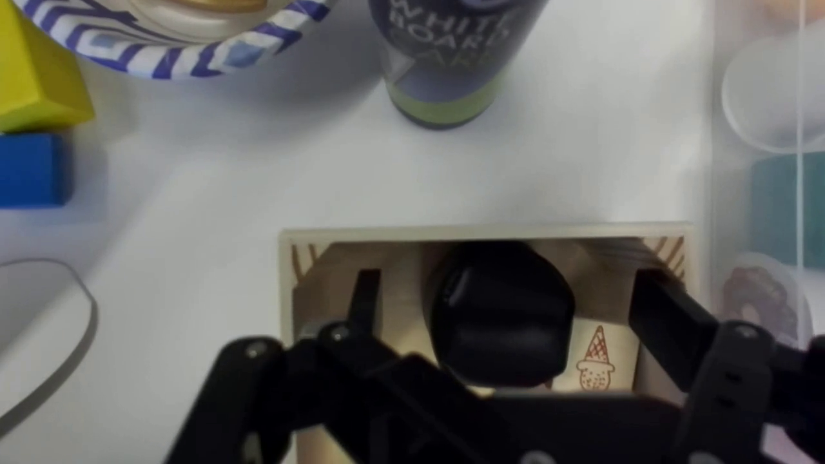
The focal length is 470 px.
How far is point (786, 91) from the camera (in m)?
0.175
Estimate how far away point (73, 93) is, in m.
0.194
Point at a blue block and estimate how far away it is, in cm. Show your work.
Pixel: (33, 156)
Opposite edges: (34, 133), (34, 207)
Span in the image = 207 - 133 = 74 px
True span ≈ 2.9 cm
Distance from the camera = focal length · true span / span in the image = 470 · 2.9 / 74 = 18.4 cm
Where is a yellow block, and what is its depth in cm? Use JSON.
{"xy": [44, 95], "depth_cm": 17.8}
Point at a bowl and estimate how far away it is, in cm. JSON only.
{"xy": [178, 29], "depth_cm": 20.3}
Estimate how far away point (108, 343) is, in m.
0.204
